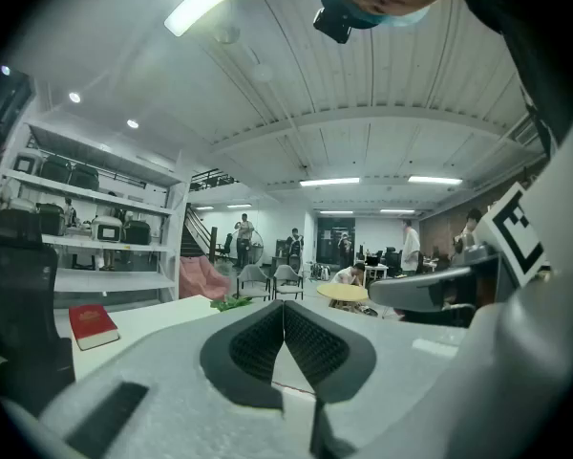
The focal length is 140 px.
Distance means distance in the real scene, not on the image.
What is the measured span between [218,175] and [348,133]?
5.533 m

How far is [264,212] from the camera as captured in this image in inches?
213.80

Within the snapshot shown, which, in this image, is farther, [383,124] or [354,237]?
[354,237]

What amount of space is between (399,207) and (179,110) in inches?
251.42

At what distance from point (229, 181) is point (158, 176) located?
4.439m

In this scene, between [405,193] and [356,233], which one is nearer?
[405,193]

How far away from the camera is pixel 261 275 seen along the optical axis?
7.631 feet

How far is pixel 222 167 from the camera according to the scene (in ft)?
9.127

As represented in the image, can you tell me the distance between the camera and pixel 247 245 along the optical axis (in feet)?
15.434

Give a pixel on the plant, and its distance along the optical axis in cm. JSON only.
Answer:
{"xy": [230, 301], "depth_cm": 59.6}

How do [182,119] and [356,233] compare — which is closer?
[182,119]

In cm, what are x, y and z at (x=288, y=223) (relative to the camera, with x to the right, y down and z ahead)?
(8.5, -22.2, 509.8)

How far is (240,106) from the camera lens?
1.555 metres

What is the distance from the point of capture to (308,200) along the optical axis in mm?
5163

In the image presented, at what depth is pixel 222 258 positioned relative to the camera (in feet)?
18.343

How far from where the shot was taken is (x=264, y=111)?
1.646 m

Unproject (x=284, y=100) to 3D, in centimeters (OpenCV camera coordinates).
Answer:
(-2.1, -160.4, 144.9)

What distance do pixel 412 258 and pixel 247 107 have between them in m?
3.640
